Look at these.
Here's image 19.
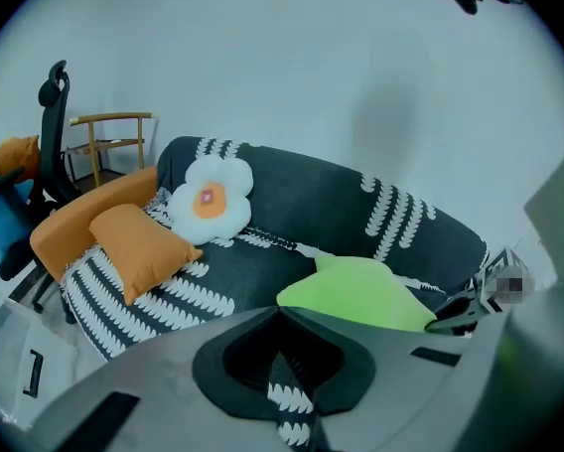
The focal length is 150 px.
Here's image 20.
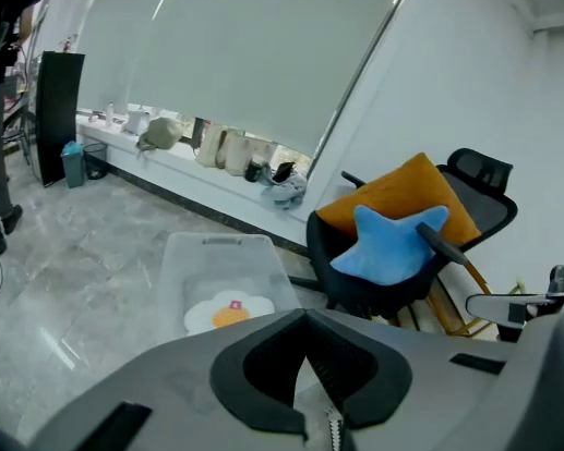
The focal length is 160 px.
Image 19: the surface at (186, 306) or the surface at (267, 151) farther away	surface at (267, 151)
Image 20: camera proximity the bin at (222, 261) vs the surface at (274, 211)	bin at (222, 261)
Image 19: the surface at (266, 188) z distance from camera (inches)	18.5
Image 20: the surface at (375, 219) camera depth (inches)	14.0
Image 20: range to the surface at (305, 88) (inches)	32.8
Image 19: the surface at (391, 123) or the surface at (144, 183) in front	surface at (391, 123)
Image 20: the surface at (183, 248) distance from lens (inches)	24.4
